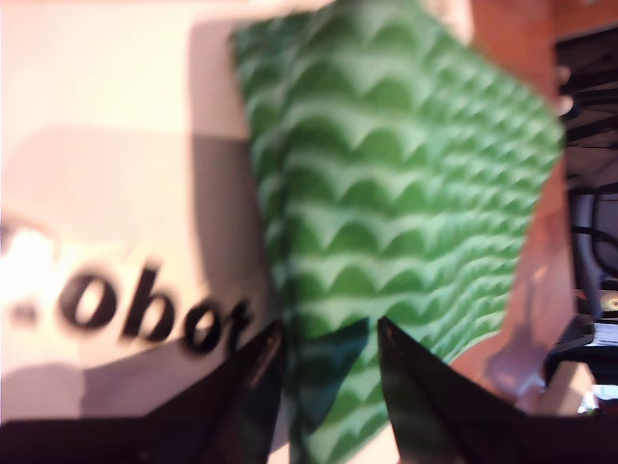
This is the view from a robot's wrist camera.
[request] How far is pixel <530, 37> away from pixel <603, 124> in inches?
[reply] Pixel <530, 37> and pixel <603, 124> sit about 112.3 inches from each other.
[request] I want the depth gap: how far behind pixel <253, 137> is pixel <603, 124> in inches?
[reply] Taking pixel <253, 137> as the reference, pixel <603, 124> is farther away by 103.0 inches.
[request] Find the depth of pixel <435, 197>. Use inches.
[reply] Pixel <435, 197> has a depth from the camera of 5.5 inches.
